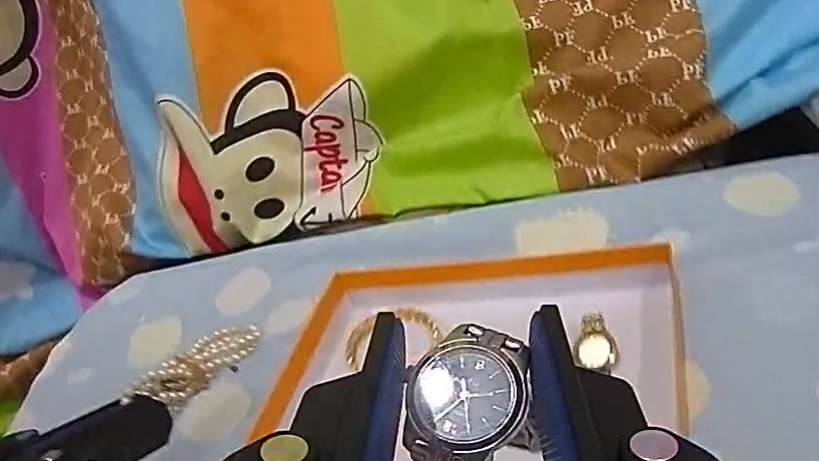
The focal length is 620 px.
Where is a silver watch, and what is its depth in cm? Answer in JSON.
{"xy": [470, 398], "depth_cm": 11.4}
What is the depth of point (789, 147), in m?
0.439
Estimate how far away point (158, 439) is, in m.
0.173
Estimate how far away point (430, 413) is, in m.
0.114
